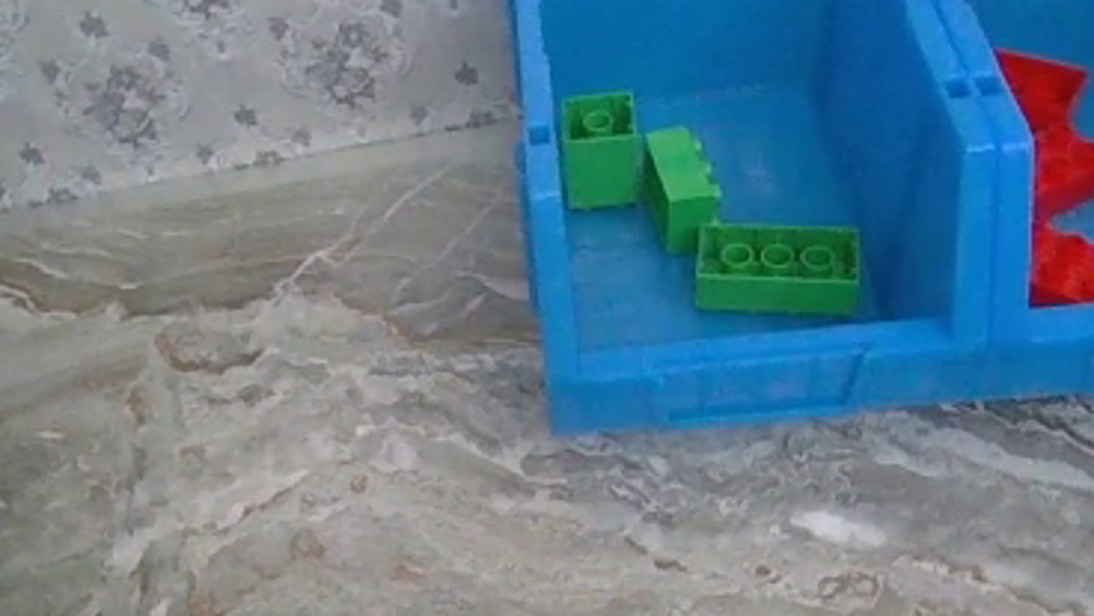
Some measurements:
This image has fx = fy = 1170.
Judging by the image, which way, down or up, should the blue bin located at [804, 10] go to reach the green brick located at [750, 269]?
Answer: Down
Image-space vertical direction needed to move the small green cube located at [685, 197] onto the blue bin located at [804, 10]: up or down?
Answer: Up
